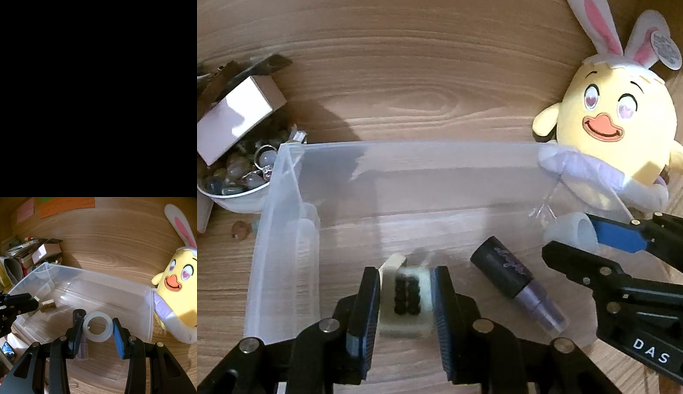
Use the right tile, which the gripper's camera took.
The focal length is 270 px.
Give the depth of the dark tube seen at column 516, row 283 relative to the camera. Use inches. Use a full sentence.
The distance between the lens and the dark tube seen at column 516, row 283 is 6.9 in.
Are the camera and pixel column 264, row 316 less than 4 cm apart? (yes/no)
no
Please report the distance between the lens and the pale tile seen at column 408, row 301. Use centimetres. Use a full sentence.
In this image, the depth of the pale tile seen at column 408, row 301 is roughly 11.4 cm.
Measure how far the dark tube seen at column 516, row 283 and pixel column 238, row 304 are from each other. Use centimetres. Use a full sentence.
The vector from the dark tube seen at column 516, row 283 to pixel column 238, row 304 has a length of 20.4 cm.
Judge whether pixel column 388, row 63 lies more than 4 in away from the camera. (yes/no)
yes
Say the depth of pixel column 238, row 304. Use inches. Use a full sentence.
The distance from the camera to pixel column 238, row 304 is 5.7 in.
